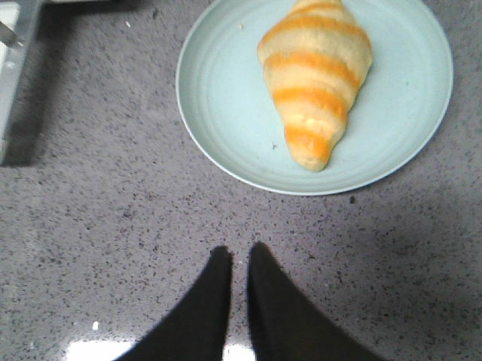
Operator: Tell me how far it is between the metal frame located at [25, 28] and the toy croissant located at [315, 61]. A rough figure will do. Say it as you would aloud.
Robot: Twenty-five centimetres.
